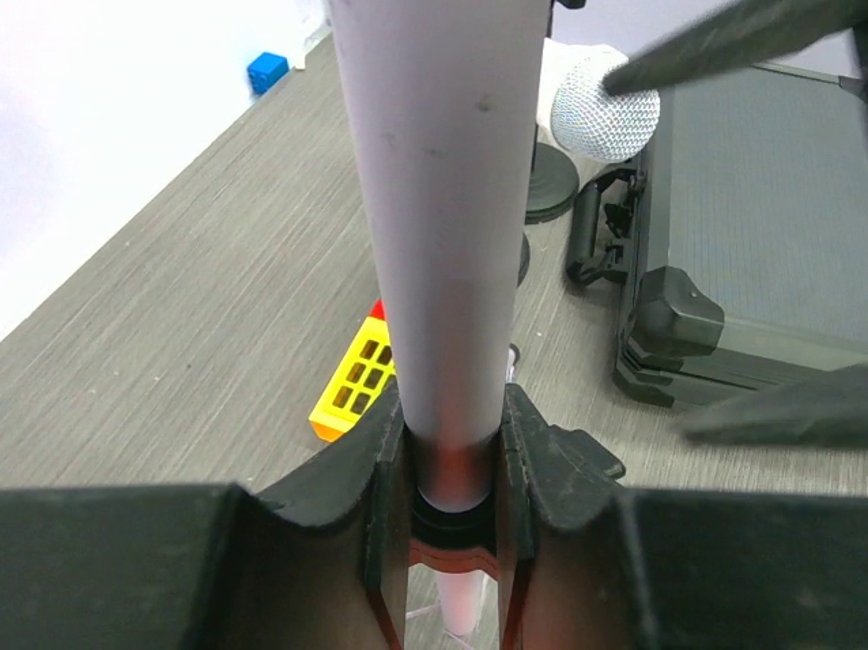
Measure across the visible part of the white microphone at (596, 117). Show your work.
True size ≈ 4.9 cm
Endpoints: (592, 158), (605, 45)
Size in the image = √((605 - 592)² + (158 - 45)²) = 114 px
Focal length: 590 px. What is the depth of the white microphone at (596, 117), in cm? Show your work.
Distance from the camera = focal length × true size / size in the image = 590 × 4.9 / 114 = 25.4 cm
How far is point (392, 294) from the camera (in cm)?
7.8
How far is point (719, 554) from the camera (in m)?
0.032
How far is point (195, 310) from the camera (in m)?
0.508
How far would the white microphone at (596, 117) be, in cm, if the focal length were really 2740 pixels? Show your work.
Distance from the camera = focal length × true size / size in the image = 2740 × 4.9 / 114 = 117.8 cm
